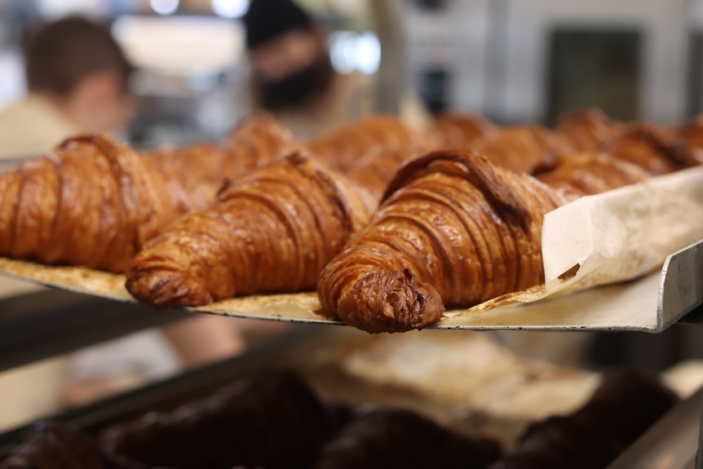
The width of the croissant @ (439, 243) is 2.6 inches.
